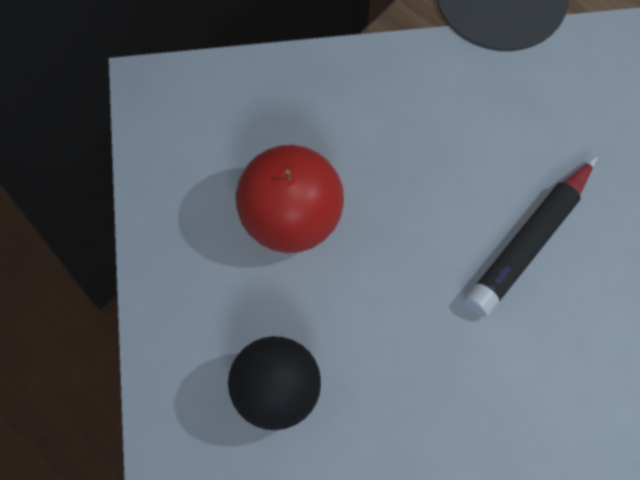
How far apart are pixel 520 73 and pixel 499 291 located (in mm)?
173

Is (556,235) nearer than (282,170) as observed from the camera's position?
No

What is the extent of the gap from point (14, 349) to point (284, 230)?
103.0cm

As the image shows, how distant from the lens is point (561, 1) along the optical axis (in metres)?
0.71

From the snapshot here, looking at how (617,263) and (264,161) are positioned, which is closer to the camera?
(264,161)

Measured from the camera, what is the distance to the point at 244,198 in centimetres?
60.0

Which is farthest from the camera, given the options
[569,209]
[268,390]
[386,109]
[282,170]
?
[386,109]

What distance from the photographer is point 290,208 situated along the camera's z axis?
58.8 centimetres

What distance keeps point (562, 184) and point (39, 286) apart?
42.86 inches

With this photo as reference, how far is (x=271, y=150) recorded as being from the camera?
0.61 m

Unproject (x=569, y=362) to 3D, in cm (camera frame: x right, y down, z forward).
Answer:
(16.0, 7.9, 61.6)

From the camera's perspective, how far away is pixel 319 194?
0.59 m

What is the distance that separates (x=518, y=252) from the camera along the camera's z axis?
622mm

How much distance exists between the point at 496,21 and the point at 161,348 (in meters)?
0.34

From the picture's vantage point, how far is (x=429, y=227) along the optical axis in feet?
2.13

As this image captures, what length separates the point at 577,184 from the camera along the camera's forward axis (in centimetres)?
64.2

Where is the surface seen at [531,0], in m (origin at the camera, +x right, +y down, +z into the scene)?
(0.156, -0.176, 0.707)
